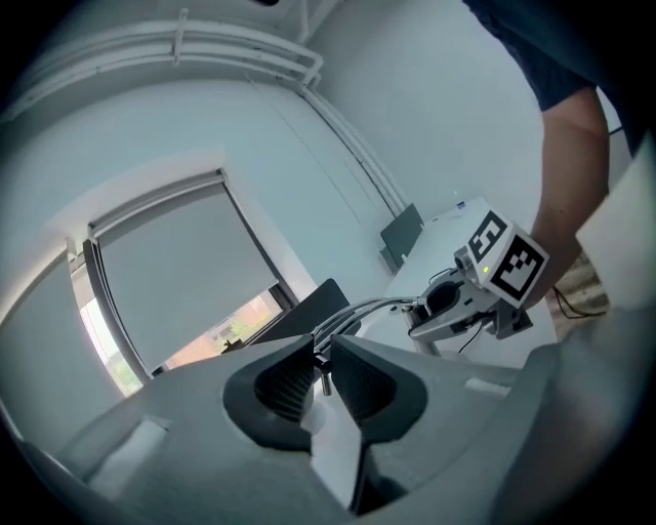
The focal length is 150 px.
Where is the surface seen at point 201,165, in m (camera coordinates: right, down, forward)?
(-0.604, -0.459, 0.548)

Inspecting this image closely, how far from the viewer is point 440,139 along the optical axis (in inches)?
37.33

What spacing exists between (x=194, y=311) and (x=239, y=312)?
8.55 inches

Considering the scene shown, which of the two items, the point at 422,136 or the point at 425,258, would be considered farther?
the point at 422,136

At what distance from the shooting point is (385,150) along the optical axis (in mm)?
1251

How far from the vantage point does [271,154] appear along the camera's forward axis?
0.690m

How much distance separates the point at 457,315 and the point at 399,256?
792 mm

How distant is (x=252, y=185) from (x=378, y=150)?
52.12 inches

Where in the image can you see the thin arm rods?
(359, 313)

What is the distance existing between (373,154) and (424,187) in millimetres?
576

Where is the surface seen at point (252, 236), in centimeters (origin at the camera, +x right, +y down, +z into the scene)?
(-37.6, -12.5, 72.7)

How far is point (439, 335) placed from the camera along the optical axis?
0.157 m

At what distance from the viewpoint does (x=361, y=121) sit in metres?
1.214

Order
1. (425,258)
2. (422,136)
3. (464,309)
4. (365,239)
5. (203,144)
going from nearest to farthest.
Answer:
(464,309)
(203,144)
(425,258)
(365,239)
(422,136)

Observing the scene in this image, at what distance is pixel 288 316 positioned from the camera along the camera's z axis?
43.1 centimetres

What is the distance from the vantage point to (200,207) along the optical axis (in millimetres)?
592

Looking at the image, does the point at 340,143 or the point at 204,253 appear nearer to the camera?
the point at 204,253

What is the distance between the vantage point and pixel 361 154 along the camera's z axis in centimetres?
121.6
